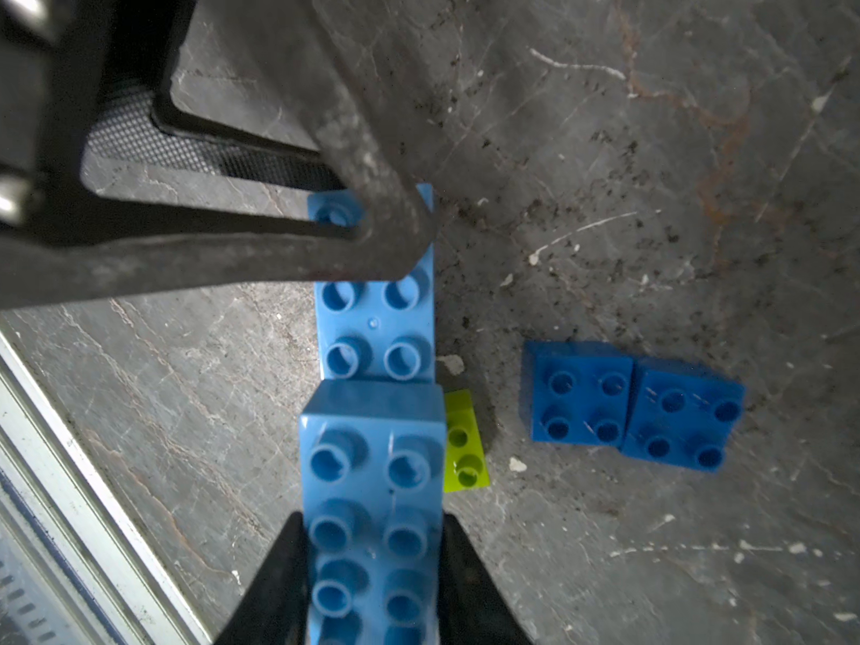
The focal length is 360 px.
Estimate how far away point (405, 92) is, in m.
0.134
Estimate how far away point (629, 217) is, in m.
0.131
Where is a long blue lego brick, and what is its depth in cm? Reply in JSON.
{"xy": [373, 426], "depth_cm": 7.8}
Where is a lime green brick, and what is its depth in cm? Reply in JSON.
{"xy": [467, 475], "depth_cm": 14.2}
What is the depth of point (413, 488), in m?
0.077
